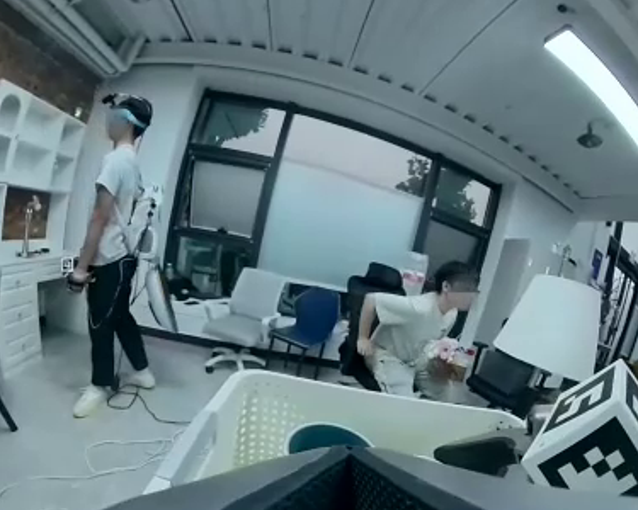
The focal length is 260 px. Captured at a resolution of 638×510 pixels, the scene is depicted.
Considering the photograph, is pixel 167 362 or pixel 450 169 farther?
pixel 450 169

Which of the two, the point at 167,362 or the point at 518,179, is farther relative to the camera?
the point at 518,179

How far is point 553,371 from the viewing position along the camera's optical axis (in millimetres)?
307

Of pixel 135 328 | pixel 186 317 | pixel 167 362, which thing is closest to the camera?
pixel 135 328

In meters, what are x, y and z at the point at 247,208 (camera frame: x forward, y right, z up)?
(2.679, -0.723, 0.488)

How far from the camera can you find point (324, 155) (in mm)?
2734

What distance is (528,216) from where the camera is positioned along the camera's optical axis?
2.65 meters

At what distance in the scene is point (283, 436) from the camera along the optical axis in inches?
9.53

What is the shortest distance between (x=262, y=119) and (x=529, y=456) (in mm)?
3112

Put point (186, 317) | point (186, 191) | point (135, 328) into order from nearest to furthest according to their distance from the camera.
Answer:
point (135, 328) < point (186, 317) < point (186, 191)

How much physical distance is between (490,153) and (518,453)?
10.406 feet

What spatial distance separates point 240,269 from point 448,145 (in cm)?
255.1

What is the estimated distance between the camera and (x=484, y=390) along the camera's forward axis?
5.180 feet

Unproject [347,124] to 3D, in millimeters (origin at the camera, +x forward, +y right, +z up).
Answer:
(2747, 284, 1404)

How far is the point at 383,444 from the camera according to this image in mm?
240

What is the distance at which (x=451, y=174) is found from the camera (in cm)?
286.2

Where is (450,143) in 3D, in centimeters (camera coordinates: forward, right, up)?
(255.6, 133.7, 124.0)

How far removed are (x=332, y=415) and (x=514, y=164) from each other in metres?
3.41

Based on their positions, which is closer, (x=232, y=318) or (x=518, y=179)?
(x=232, y=318)

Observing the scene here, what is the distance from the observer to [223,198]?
2.66 metres

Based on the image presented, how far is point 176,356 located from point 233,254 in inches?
45.14

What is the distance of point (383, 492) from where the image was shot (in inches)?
2.50

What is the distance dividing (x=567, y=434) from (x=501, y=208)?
3.49 meters
